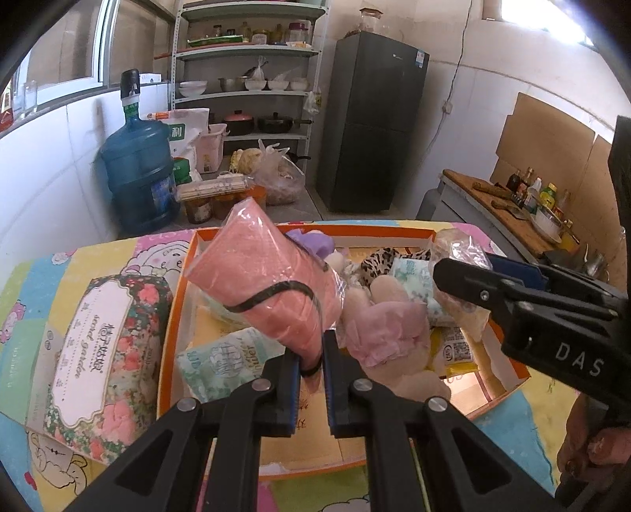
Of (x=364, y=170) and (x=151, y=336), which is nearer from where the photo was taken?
(x=151, y=336)

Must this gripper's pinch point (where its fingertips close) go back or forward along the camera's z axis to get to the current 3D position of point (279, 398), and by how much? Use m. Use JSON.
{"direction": "back", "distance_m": 0.055}

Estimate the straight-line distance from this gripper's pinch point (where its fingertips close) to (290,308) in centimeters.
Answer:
4.7

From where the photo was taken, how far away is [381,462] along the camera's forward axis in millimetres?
44

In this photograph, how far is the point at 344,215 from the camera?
1945 millimetres

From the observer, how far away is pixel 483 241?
0.373 meters

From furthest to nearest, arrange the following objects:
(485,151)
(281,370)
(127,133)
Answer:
(485,151)
(127,133)
(281,370)

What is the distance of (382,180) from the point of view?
5.885ft

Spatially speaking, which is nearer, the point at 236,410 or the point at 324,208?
the point at 236,410

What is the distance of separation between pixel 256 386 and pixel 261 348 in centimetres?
8.1

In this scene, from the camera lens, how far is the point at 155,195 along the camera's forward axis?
0.665 meters

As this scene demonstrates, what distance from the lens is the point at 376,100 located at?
129.5cm

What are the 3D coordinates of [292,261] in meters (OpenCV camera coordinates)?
(-0.009, -0.005, 0.098)

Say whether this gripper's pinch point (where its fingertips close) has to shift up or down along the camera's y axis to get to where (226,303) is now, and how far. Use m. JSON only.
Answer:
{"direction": "up", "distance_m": 0.024}

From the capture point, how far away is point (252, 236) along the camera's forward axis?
0.292 feet

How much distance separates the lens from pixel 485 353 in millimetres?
197

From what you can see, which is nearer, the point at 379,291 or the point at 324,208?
the point at 379,291

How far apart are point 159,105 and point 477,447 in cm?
169.6

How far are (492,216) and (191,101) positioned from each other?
1865 mm

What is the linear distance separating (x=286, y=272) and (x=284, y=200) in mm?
862

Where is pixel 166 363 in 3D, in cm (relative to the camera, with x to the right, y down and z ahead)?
(-9.9, 5.9, 13.3)

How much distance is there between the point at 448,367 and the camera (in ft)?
0.523

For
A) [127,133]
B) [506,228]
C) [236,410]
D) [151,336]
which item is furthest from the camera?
[506,228]

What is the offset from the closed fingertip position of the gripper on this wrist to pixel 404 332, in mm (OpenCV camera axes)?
(60, 3, 16)

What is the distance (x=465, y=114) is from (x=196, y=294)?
1872mm

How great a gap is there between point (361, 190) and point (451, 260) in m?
1.868

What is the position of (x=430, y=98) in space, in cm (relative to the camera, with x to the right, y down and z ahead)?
(93.5, -140.8, 136.9)
